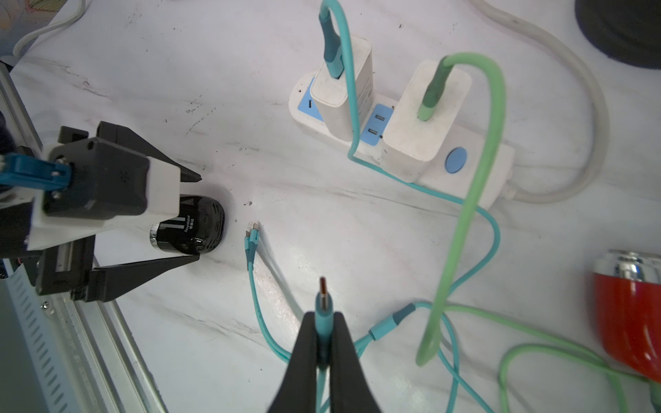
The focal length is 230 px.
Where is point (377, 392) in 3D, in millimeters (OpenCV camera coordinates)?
(45, 149, 189)

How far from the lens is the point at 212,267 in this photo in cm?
24.4

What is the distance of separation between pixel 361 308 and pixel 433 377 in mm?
70

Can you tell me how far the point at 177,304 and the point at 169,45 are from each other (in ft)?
1.01

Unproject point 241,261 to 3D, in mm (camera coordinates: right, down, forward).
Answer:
(-83, 60, 236)

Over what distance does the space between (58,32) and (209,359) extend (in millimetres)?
544

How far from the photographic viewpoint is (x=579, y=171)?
0.18 m

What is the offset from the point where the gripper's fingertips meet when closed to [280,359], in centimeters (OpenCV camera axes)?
(-4.0, 8.8, 11.7)

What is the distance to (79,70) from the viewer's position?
352 millimetres

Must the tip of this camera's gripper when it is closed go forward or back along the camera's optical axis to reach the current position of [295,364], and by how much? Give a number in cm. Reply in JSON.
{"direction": "back", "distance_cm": 2.7}

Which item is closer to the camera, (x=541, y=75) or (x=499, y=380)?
(x=499, y=380)

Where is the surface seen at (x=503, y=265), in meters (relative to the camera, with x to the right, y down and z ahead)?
(0.142, 0.050, 0.181)

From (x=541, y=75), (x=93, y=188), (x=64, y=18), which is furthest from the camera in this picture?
(x=64, y=18)

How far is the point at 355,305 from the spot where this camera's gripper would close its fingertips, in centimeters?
11.8

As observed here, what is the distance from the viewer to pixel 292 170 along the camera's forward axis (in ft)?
0.78

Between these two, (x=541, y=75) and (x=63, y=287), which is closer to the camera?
(x=63, y=287)

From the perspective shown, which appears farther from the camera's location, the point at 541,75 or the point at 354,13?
the point at 354,13

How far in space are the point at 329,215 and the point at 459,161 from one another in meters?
0.12

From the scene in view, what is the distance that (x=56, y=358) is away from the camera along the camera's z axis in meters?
0.28

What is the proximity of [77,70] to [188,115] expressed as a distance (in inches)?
9.39

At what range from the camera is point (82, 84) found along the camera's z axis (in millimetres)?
345

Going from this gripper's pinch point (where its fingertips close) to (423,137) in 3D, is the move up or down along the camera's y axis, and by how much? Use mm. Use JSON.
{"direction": "up", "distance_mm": 83}

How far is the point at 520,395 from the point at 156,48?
20.27 inches

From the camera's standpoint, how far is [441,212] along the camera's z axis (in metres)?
0.20

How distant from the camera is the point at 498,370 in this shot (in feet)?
0.56

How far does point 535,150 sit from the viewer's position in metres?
0.19

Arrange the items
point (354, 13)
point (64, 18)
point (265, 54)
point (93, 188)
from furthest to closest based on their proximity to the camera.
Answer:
point (64, 18) → point (265, 54) → point (354, 13) → point (93, 188)
